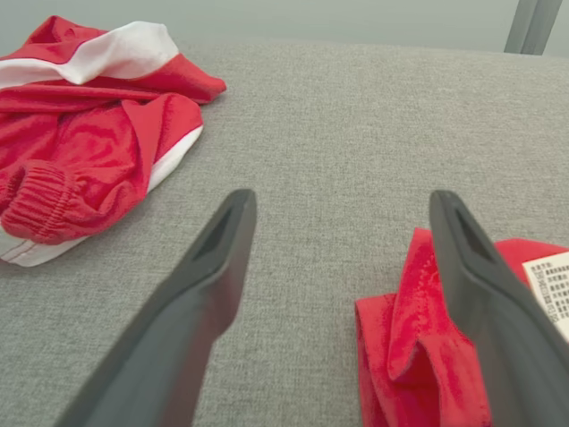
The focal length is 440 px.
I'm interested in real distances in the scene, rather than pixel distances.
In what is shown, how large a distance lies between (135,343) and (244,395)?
0.11 meters

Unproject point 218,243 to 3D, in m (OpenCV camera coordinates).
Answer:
(-0.013, 0.006, 0.090)

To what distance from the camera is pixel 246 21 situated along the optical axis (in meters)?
0.69

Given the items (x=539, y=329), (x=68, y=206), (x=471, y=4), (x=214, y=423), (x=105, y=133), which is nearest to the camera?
(x=539, y=329)

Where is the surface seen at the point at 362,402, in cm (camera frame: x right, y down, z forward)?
(2.8, 6.7, 15.9)

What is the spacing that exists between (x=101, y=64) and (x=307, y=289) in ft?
0.60

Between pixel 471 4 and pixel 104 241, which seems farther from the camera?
pixel 471 4

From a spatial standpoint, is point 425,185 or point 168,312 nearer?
point 168,312

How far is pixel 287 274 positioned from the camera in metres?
0.20

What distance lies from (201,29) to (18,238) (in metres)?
0.60

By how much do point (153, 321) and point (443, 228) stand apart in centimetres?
5.9

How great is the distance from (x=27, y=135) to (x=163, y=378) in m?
0.23

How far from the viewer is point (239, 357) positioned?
17.6 centimetres

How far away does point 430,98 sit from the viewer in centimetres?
30.8

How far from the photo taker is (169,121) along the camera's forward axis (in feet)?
0.87

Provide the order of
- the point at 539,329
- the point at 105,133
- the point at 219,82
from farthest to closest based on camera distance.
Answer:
the point at 219,82, the point at 105,133, the point at 539,329

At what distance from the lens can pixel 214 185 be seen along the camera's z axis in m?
0.24

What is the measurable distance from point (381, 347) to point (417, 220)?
0.08 metres

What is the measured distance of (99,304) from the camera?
19.4 centimetres

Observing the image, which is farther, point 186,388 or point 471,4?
point 471,4

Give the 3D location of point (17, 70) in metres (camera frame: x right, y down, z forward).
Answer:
(-0.158, -0.085, 0.267)

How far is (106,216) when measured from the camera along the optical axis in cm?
20.6

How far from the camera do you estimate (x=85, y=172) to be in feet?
0.69
